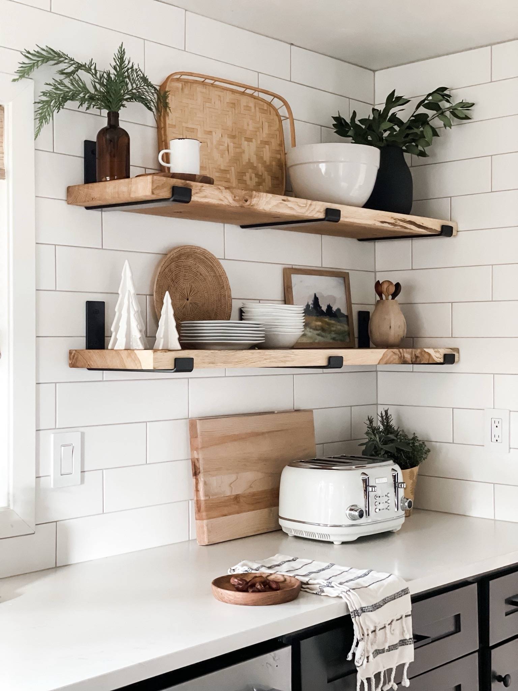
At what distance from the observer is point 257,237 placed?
2.27 m

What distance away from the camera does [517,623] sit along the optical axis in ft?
6.70

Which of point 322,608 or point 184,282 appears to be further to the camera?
point 184,282

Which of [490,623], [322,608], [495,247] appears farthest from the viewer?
[495,247]

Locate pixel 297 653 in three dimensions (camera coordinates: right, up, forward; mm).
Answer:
(74, -586, 1538)

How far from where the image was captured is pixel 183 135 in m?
2.05

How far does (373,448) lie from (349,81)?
115 centimetres

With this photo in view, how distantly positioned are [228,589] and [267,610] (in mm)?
107

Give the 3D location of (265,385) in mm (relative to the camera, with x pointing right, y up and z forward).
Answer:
(18, -114, 2309)

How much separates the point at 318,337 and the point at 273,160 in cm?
54

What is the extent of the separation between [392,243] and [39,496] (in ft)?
4.58

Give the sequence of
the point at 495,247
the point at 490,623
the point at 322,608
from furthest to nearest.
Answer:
1. the point at 495,247
2. the point at 490,623
3. the point at 322,608

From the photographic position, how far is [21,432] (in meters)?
1.77

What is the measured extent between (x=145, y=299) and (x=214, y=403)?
1.17ft

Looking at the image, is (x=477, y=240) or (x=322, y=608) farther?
(x=477, y=240)

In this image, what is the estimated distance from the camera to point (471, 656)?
6.29ft

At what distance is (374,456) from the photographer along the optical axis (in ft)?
7.79

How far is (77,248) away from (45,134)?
0.26 meters

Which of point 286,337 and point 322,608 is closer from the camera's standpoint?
point 322,608

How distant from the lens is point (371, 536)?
2137mm

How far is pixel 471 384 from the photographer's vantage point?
7.92ft

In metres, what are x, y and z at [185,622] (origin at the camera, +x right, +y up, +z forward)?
(-0.13, -0.50, 1.47)

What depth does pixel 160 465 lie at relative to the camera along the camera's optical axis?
205 cm
